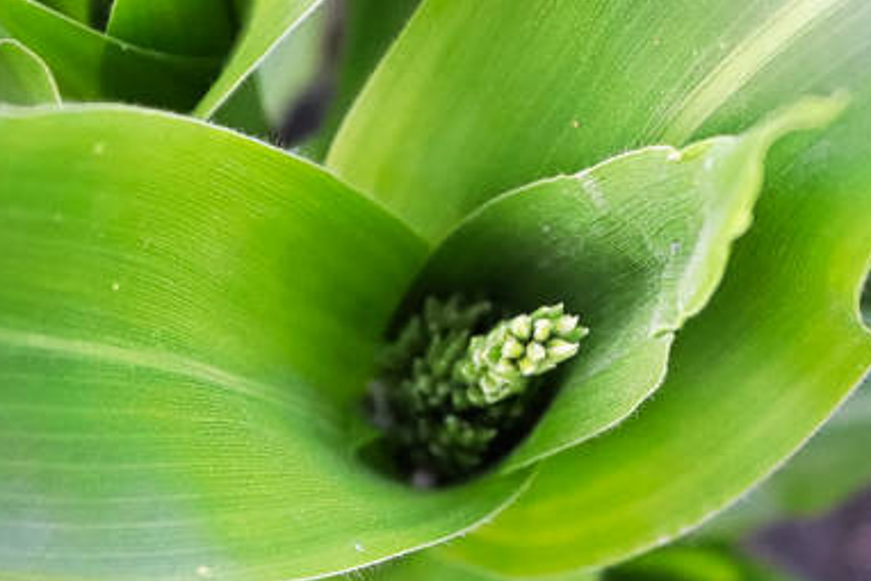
What's the z-distance of the green leaf at (x=616, y=263) from the camera?
Answer: 11.7 inches.
